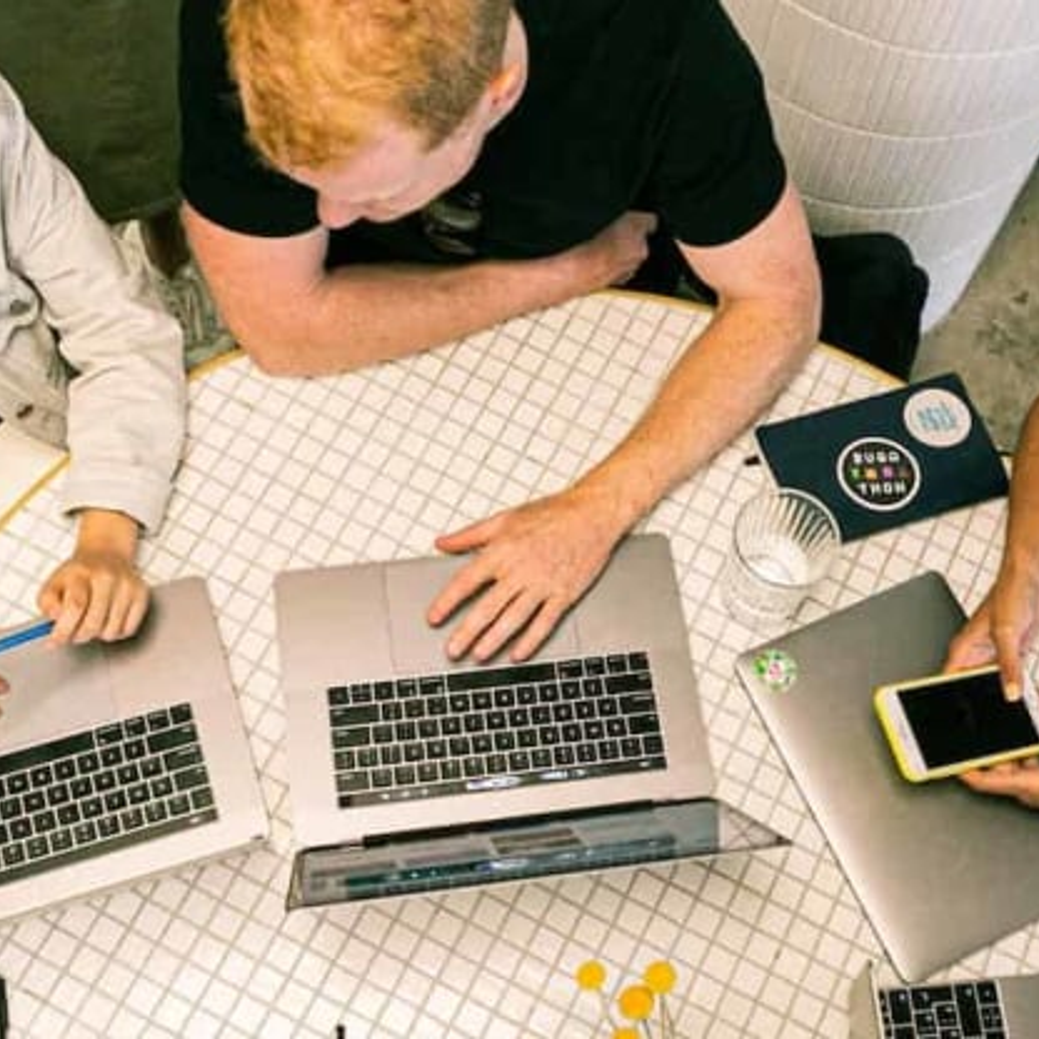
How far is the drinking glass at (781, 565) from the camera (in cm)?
144.1
